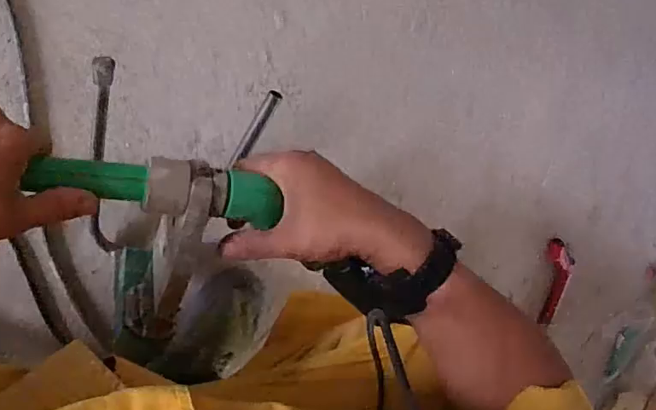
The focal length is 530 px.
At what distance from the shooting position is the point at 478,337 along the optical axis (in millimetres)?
351

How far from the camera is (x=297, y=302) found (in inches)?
22.61

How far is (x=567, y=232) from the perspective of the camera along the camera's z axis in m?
0.959

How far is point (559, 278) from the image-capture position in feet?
3.229

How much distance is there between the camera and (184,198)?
33.8 cm

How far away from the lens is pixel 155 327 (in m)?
0.430

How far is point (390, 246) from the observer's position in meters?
0.363

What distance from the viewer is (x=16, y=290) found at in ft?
1.639

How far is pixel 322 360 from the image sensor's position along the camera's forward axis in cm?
46.4

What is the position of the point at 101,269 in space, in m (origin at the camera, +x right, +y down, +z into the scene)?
(-0.254, 0.076, 0.553)
